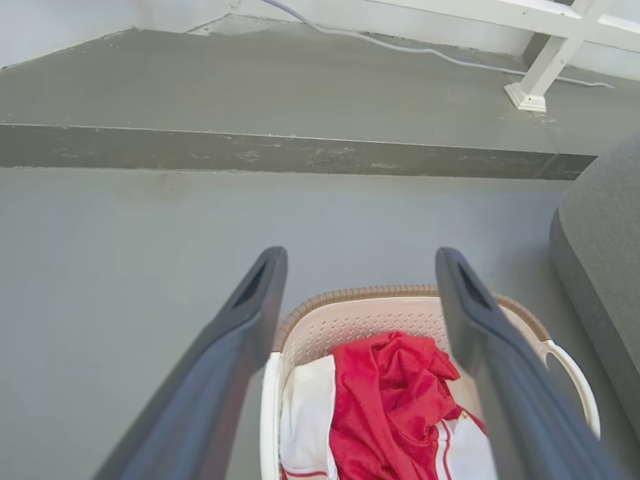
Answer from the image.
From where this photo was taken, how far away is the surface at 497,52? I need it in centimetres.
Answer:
Approx. 83.5 centimetres.
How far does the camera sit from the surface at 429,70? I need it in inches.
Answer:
Approx. 28.9 inches.
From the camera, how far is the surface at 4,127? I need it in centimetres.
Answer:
Approx. 47.7 centimetres.
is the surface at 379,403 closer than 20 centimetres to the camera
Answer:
No.
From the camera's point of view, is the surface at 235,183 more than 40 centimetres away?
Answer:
Yes.
